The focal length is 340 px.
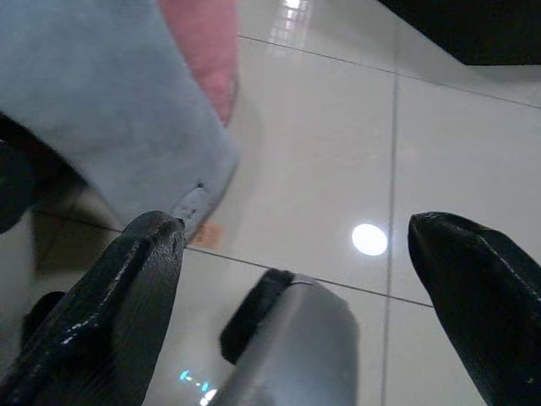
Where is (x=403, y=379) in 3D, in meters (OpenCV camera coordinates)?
(0.201, 0.263, 0.515)

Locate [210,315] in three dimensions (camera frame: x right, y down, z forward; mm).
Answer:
(-87, 171, 521)

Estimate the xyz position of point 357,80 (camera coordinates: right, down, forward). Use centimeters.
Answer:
(21.1, -28.6, 81.5)

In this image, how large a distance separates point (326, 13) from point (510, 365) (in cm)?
101.7

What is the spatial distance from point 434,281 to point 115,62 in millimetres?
361

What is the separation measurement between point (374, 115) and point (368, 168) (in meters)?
0.150

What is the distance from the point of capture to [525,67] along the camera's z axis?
35.99 inches

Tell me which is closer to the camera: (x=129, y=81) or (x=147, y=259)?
(x=147, y=259)

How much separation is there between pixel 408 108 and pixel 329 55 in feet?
0.758

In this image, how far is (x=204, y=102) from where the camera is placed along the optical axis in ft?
1.571

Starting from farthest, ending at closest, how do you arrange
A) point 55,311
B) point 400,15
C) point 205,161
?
1. point 400,15
2. point 205,161
3. point 55,311

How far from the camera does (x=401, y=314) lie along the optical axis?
56.2cm

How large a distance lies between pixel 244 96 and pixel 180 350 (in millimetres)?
513

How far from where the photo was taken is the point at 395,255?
61.3cm

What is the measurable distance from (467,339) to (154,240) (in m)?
0.074

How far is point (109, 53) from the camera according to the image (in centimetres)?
34.0

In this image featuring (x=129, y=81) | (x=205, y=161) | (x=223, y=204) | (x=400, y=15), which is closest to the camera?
(x=129, y=81)

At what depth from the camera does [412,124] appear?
77.5cm

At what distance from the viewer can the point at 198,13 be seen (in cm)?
47.8

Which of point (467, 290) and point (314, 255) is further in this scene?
point (314, 255)

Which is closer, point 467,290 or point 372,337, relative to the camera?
point 467,290

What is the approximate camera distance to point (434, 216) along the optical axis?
0.313 feet

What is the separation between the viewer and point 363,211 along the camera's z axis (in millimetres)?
648
